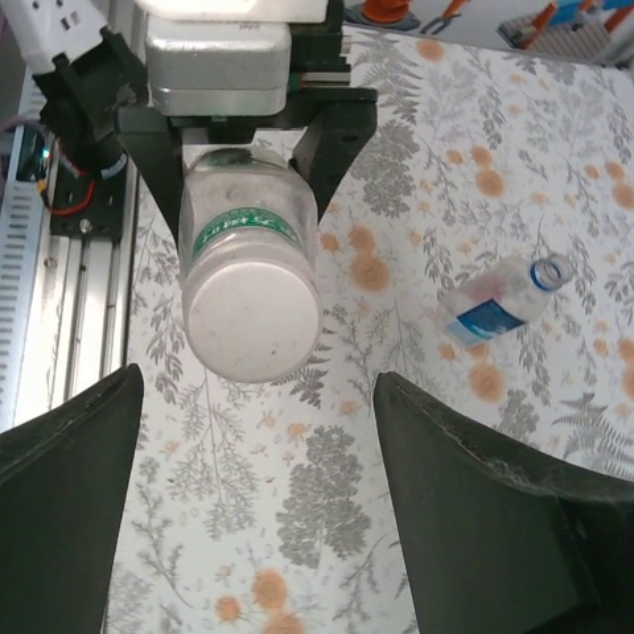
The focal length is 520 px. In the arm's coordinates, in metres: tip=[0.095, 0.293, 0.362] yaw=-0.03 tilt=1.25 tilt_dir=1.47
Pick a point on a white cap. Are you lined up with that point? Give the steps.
White cap: at (251, 300)
Spot straight below the gripper: (258, 381)
Error right in the picture ≈ -0.005 m
Error up in the picture ≈ 0.018 m
Picture right, in the arm's axes = (cos(yaw), sin(yaw)) = (cos(-0.03), sin(-0.03)) = (1.000, -0.030)
Picture up, in the arm's axes = (-sin(yaw), cos(yaw)) = (0.030, 1.000)
Move = error right × picture right + error up × picture up = -0.005 × (1.000, -0.030) + 0.018 × (0.030, 1.000) = (-0.004, 0.018) m
Goal = tip + move = (0.095, 0.293) + (-0.004, 0.018) = (0.091, 0.311) m
Length of the move = √((-0.004)² + 0.018²) = 0.018 m
Lined up (within 0.02 m)? 0.018 < 0.02, so yes
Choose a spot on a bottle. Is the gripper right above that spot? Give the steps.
Bottle: at (509, 296)
Spot straight below the gripper: (258, 381)
Error right in the picture ≈ 0.268 m
Error up in the picture ≈ 0.146 m
Picture right, in the arm's axes = (cos(yaw), sin(yaw)) = (cos(-0.03), sin(-0.03)) = (1.000, -0.030)
Picture up, in the arm's axes = (-sin(yaw), cos(yaw)) = (0.030, 1.000)
Move = error right × picture right + error up × picture up = 0.268 × (1.000, -0.030) + 0.146 × (0.030, 1.000) = (0.272, 0.138) m
Goal = tip + move = (0.095, 0.293) + (0.272, 0.138) = (0.367, 0.431) m
Length of the move = √(0.272² + 0.138²) = 0.305 m
Lined up (within 0.02 m)? 0.305 ≥ 0.02, so no
